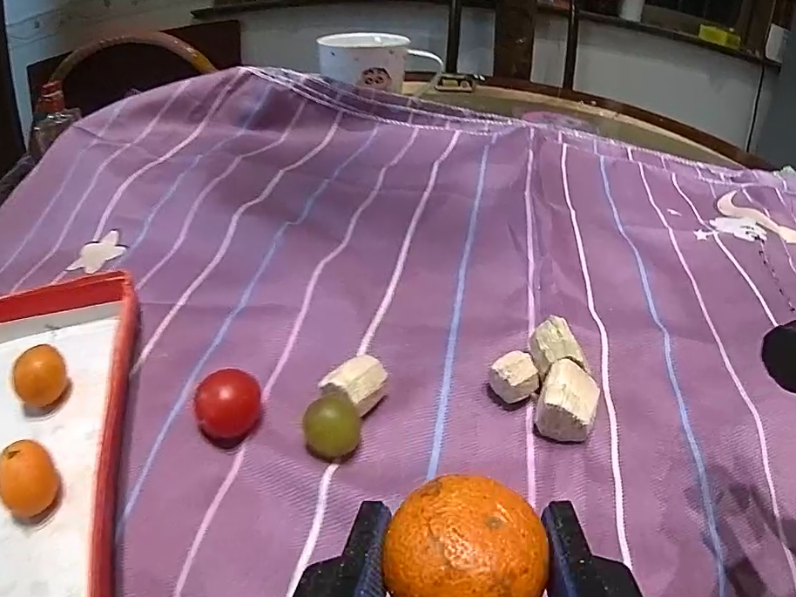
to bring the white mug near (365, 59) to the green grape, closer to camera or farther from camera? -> closer
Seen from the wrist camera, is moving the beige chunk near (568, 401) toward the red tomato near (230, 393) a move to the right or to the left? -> left
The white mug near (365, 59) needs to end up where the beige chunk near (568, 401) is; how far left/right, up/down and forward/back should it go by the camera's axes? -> 15.0 centimetres to the right, 33.8 centimetres down and 24.1 centimetres back
